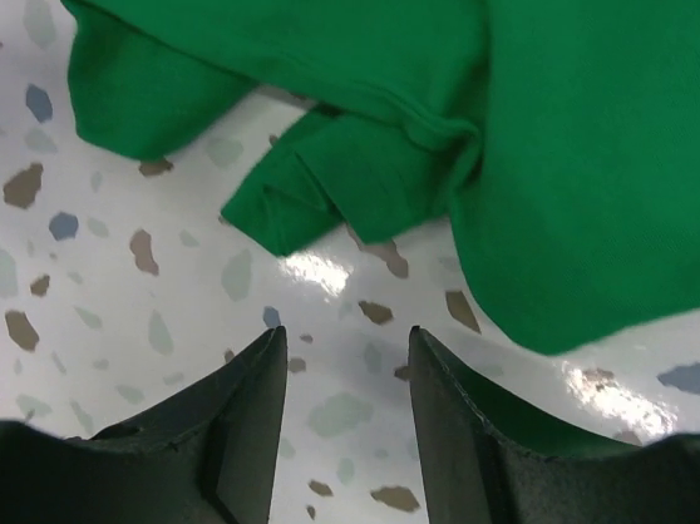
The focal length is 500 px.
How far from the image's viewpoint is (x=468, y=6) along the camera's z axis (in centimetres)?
13.5

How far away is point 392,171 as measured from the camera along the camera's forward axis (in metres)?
0.151

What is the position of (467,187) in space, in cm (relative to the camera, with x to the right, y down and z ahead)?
(3.4, -2.2, 14.6)

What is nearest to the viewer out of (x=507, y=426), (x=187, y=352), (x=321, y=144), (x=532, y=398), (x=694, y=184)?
(x=507, y=426)

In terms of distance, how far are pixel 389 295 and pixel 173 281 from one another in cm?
9.0

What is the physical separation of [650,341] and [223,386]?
0.457 feet

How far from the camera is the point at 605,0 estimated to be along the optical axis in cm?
12.3

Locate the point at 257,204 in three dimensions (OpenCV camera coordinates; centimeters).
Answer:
(-3.3, -2.0, 17.6)

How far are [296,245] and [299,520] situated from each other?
0.119m

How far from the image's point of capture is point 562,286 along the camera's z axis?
0.133 meters

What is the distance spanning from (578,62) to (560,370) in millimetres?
99

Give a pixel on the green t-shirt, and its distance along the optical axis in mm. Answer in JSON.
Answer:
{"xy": [542, 138], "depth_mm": 129}

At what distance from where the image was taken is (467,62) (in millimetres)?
136

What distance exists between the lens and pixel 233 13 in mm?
153

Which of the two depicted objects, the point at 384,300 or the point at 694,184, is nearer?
the point at 694,184

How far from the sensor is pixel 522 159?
0.130 meters

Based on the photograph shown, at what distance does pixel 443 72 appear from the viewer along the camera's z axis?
13.8cm

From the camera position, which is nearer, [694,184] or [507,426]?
[507,426]
